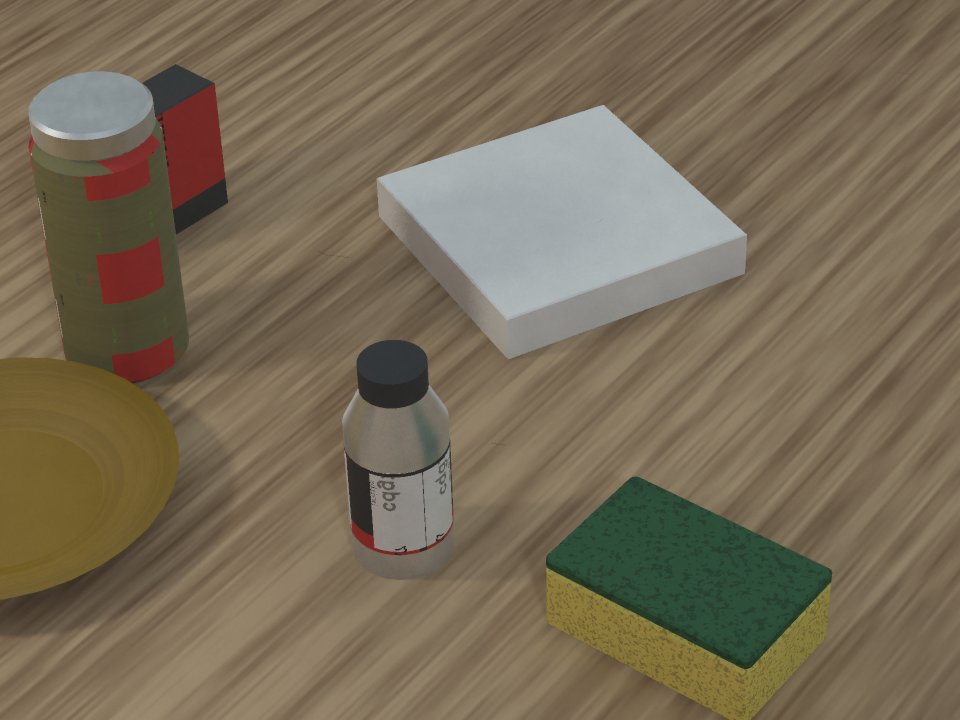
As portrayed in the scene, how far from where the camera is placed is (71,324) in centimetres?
113.0

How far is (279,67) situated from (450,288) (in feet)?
0.808

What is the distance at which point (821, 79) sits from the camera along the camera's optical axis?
4.432 ft

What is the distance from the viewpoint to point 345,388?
1144mm

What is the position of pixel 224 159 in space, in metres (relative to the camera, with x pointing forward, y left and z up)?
(1.302, 0.141, 0.110)

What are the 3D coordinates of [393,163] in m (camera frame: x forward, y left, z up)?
(1.295, 0.047, 0.108)

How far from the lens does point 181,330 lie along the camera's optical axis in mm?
1151

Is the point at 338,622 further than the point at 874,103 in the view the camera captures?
No

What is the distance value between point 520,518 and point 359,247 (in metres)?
0.226

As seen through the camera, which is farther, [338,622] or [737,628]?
[338,622]

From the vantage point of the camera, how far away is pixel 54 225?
3.589ft

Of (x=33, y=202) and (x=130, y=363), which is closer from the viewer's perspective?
(x=130, y=363)

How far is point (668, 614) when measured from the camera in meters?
0.963

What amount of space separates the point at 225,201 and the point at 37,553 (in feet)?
0.918

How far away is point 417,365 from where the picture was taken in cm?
99.0

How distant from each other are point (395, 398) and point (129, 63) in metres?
0.472

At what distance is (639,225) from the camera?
47.22 inches
